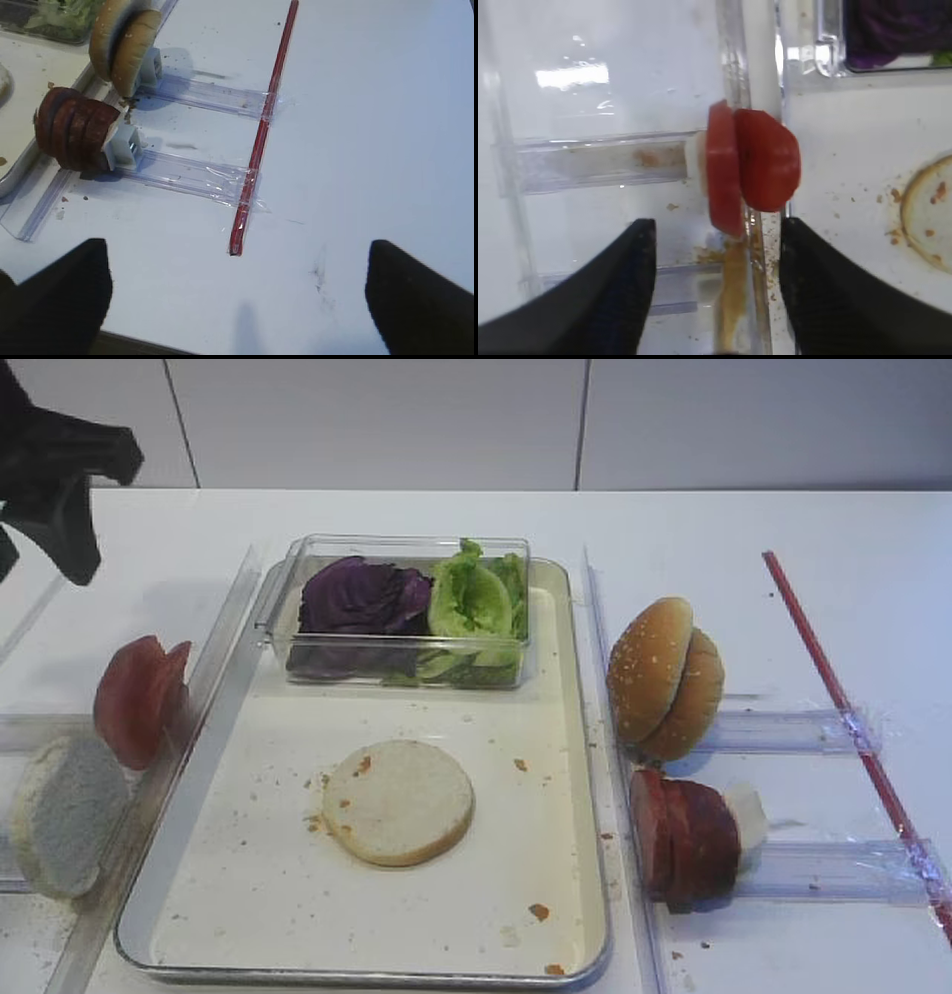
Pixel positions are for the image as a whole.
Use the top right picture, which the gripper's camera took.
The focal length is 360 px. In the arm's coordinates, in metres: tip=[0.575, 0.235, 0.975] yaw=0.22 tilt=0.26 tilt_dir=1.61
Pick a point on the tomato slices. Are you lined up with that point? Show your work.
Tomato slices: at (752, 166)
Where the gripper would land: (709, 194)
Error right in the image ~ 0.025 m
Error up in the image ~ 0.014 m
Image right, in the arm's axes = (cos(yaw), sin(yaw)) = (cos(0.22), sin(0.22)) = (0.976, 0.218)
Image up, in the arm's axes = (-sin(yaw), cos(yaw)) = (-0.218, 0.976)
Move = error right * image right + error up * image up = 0.025 * (0.976, 0.218) + 0.014 * (-0.218, 0.976) = (0.021, 0.019) m
New position = tip + move = (0.575, 0.235) + (0.021, 0.019) = (0.596, 0.254) m
Distance to move = sqrt(0.021**2 + 0.019**2) = 0.028 m
Lined up (within 0.02 m)? 0.028 >= 0.02, so no
